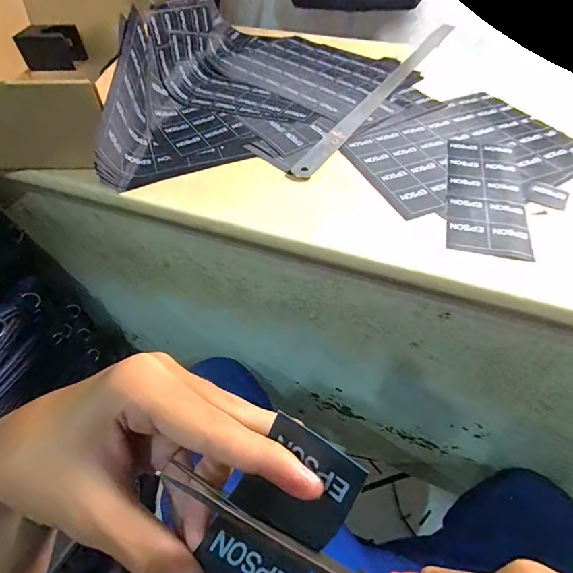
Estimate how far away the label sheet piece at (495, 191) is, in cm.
42.4
